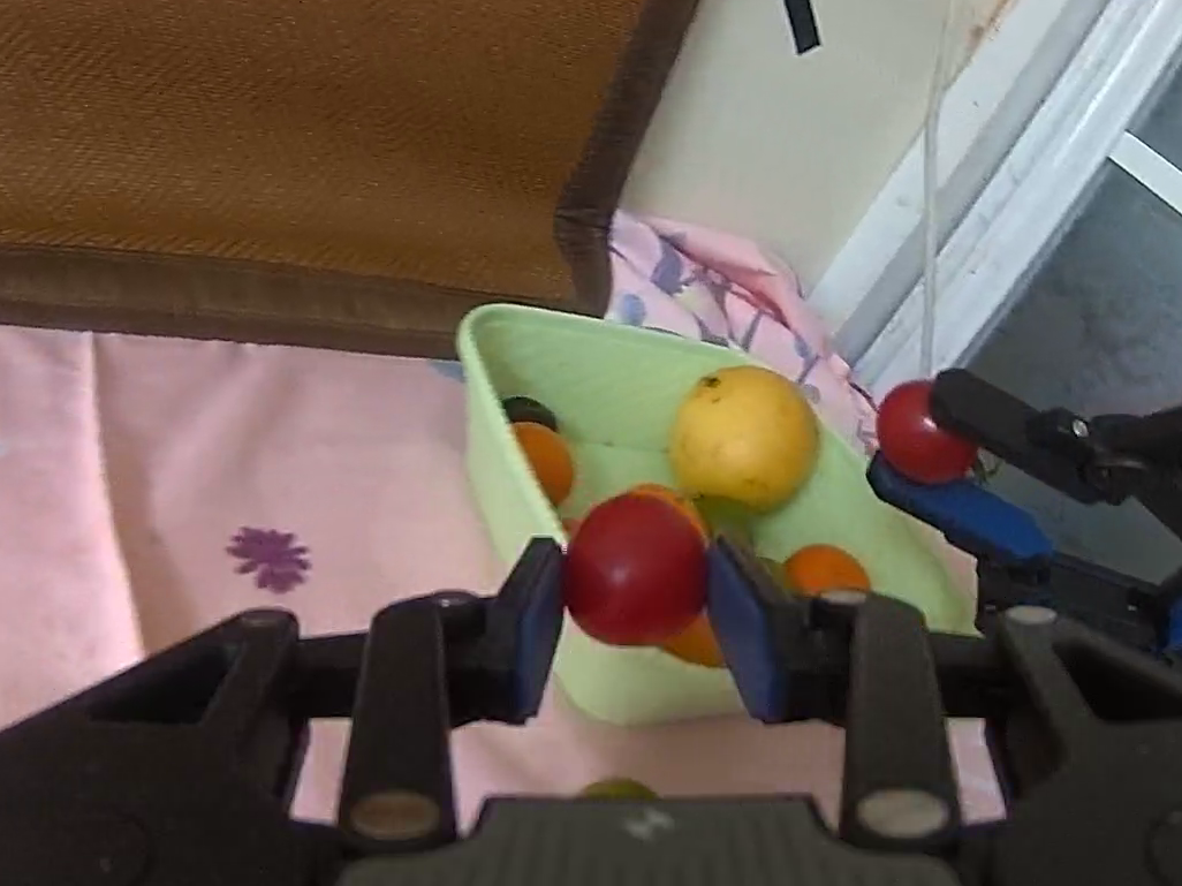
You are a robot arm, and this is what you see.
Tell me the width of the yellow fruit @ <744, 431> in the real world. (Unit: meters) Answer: 0.059 meters
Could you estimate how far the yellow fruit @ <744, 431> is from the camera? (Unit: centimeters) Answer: 34.0 centimeters
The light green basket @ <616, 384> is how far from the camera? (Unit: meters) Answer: 0.363 meters
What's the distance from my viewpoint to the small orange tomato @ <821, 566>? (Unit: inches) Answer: 12.6 inches
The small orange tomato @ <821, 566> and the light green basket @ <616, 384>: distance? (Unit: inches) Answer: 4.5 inches
